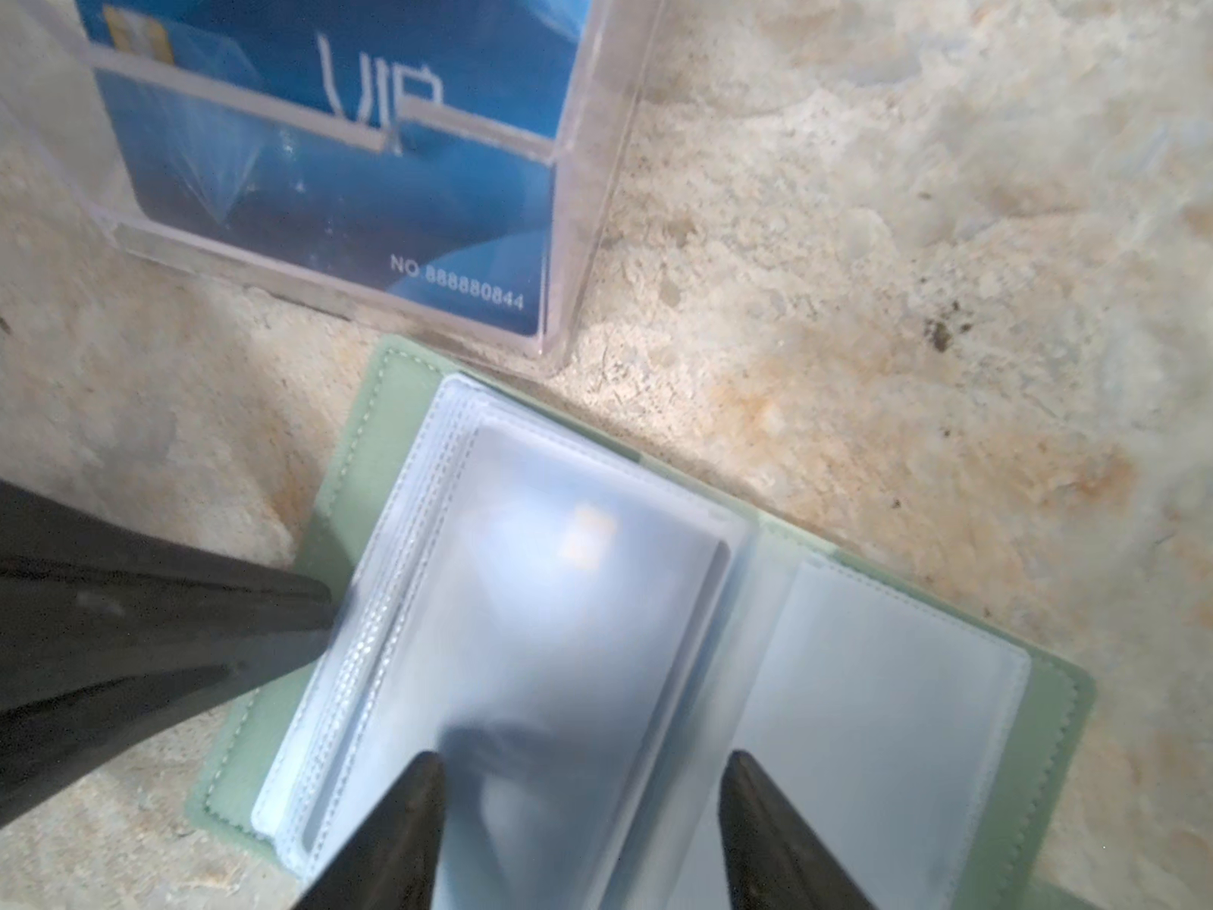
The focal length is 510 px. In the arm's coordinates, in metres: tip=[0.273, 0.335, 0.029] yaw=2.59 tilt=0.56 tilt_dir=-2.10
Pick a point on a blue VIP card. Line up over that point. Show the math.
Blue VIP card: at (345, 196)
Where the gripper would land: (567, 776)
Error right in the picture ≈ -0.040 m
Error up in the picture ≈ 0.099 m
Picture right, in the arm's axes = (cos(yaw), sin(yaw)) = (cos(2.59), sin(2.59)) = (-0.852, 0.524)
Picture up, in the arm's axes = (-sin(yaw), cos(yaw)) = (-0.524, -0.852)
Move = error right · picture right + error up · picture up = -0.040 · (-0.852, 0.524) + 0.099 · (-0.524, -0.852) = (-0.018, -0.105) m
Goal = tip + move = (0.273, 0.335) + (-0.018, -0.105) = (0.255, 0.230) m
Length of the move = √((-0.018)² + (-0.105)²) = 0.107 m
Lined up before moving (within 0.02 m)? 0.107 ≥ 0.02, so no
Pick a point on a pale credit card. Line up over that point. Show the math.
Pale credit card: at (565, 629)
Where the gripper would land: (567, 776)
Error right in the picture ≈ 0.000 m
Error up in the picture ≈ 0.026 m
Picture right, in the arm's axes = (cos(yaw), sin(yaw)) = (cos(2.59), sin(2.59)) = (-0.852, 0.524)
Picture up, in the arm's axes = (-sin(yaw), cos(yaw)) = (-0.524, -0.852)
Move = error right · picture right + error up · picture up = 0.000 · (-0.852, 0.524) + 0.026 · (-0.524, -0.852) = (-0.014, -0.022) m
Goal = tip + move = (0.273, 0.335) + (-0.014, -0.022) = (0.259, 0.313) m
Length of the move = √((-0.014)² + (-0.022)²) = 0.026 m
Lined up before moving (within 0.02 m)? 0.026 ≥ 0.02, so no
